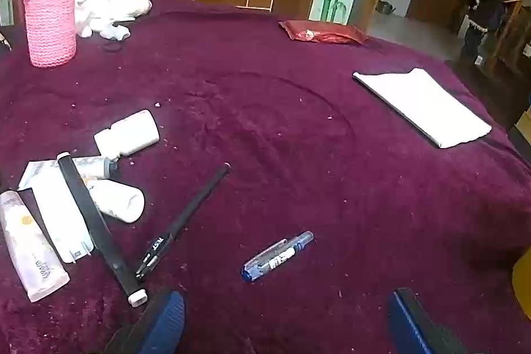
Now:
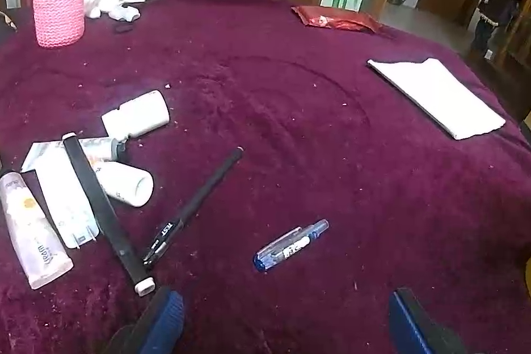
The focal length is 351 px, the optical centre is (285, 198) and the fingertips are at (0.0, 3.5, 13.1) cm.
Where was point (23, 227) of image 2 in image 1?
[21, 244]
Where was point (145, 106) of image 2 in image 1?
[135, 126]
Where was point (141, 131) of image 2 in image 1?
[132, 149]
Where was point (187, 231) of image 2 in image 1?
[176, 245]
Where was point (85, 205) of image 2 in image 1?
[80, 221]
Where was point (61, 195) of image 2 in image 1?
[57, 212]
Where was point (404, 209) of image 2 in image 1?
[390, 218]
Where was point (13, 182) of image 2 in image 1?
[11, 200]
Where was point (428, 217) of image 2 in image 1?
[413, 225]
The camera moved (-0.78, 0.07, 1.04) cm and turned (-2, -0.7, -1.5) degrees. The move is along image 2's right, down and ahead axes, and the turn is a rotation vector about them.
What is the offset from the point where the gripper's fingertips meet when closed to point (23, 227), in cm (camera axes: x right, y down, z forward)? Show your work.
Match in image 1: (21, 244)
Lens distortion: too large to triangulate
Depth ≈ 20.1 cm
Right of the camera ≈ -18.9 cm
Down from the camera ≈ 2.2 cm
Offset = (right, down, depth) - fingertips = (-18.9, 2.2, 20.1) - (0.0, 3.5, 13.1) = (-18.9, -1.3, 7.0) cm
Between the fingers? no
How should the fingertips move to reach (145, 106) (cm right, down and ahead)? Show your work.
Match in image 1: (135, 126)
Lens distortion: too large to triangulate
Depth ≈ 28.4 cm
Right of the camera ≈ -12.3 cm
Down from the camera ≈ -8.0 cm
Offset = (right, down, depth) - fingertips = (-12.3, -8.0, 28.4) - (0.0, 3.5, 13.1) = (-12.3, -11.5, 15.3) cm
Between the fingers? no
